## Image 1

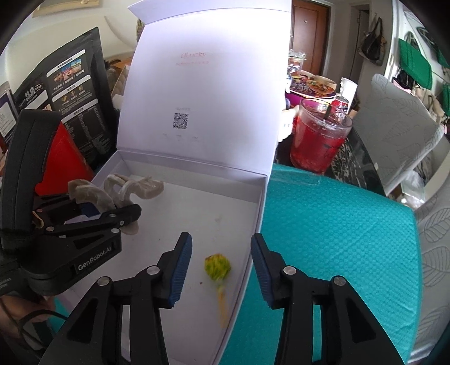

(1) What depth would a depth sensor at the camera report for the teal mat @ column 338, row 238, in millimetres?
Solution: 182 mm
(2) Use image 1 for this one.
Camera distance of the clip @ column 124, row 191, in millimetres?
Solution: 151 mm
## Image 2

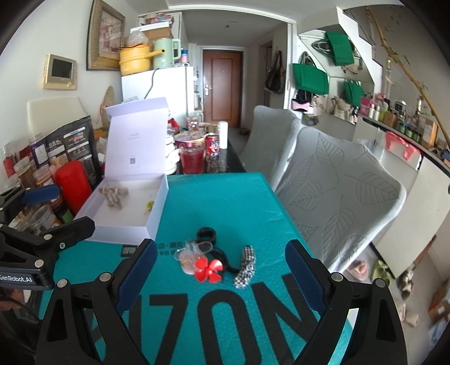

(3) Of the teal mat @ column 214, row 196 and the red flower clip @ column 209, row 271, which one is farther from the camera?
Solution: the teal mat
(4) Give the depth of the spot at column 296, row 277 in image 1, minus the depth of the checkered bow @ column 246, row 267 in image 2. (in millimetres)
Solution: -206 mm
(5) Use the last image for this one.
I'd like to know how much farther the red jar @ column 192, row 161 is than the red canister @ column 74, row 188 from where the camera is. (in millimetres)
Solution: 206 mm
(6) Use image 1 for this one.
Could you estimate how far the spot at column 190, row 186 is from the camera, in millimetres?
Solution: 235 mm
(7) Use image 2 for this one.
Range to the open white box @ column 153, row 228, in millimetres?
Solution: 358 mm
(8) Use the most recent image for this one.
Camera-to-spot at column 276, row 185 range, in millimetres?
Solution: 867 mm
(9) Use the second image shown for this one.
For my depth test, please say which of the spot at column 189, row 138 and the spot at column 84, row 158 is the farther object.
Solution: the spot at column 189, row 138
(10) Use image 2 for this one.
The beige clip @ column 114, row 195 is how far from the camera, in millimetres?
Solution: 418 mm
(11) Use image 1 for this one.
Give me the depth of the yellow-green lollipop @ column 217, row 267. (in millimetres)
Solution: 158 mm
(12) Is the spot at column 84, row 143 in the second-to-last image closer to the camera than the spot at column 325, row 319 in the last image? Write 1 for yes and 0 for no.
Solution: 0
